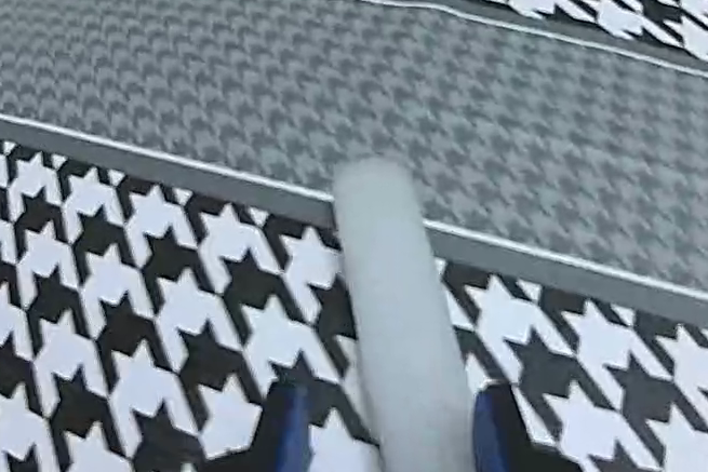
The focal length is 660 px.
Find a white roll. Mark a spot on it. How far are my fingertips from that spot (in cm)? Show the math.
Where the fingertips would meet: at (394, 413), depth: about 12.9 cm
White roll: at (409, 351), depth: about 13.7 cm
Ahead = object depth - fingertip depth = 13.7 - 12.9 = 0.8 cm
Right of the fingertips: about 0.3 cm
Down from the fingertips: about -1.1 cm
Total distance = sqrt(ahead^2 + right^2 + down^2) = sqrt(0.8^2 + 0.3^2 + (-1.1)^2) = 1.4 cm
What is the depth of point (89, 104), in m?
0.209
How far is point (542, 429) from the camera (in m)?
0.136
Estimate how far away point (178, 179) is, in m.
0.184
